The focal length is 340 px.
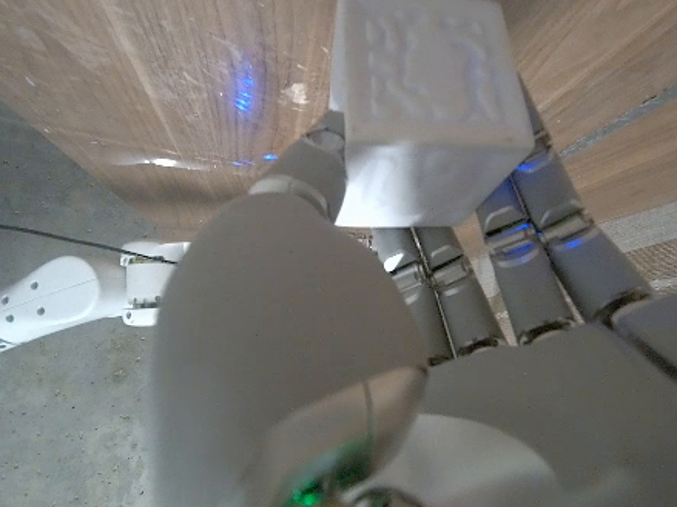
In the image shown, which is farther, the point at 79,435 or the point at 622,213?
the point at 79,435

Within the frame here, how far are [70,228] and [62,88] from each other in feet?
2.69

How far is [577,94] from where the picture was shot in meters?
0.23

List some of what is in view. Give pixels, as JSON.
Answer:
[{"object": "box", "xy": [426, 102]}]

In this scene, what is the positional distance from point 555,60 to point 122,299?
425 mm

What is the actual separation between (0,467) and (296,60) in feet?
3.42

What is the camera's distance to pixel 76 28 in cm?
21.2

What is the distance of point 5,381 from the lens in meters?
0.83

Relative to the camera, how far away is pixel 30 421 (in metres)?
0.83

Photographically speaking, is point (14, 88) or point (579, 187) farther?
point (579, 187)

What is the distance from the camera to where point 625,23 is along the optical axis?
0.567 ft

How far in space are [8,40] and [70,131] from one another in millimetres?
103

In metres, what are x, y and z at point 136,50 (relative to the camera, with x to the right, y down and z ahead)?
(-0.117, -0.110, 0.223)

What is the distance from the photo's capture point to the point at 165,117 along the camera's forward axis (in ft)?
0.95

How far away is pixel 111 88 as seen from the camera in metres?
0.26

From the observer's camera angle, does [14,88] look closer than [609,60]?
No

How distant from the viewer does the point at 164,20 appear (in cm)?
20.1

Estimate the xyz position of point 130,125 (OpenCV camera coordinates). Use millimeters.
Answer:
(-166, -95, 306)
